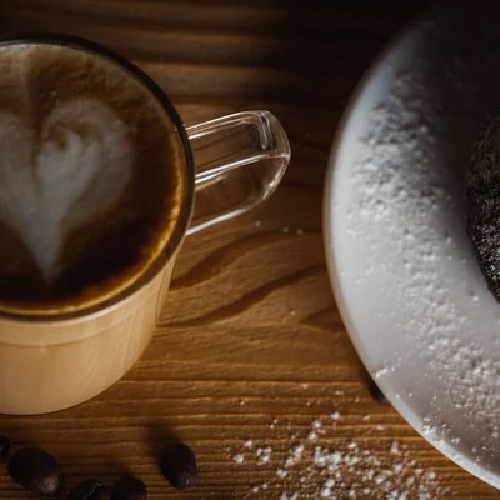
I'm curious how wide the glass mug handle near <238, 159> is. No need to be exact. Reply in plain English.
Around 0.02 m, I'd say.
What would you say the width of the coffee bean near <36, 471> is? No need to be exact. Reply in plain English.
About 0.01 m across.
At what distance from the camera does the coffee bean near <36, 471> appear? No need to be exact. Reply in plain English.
I'd say 0.34 m.
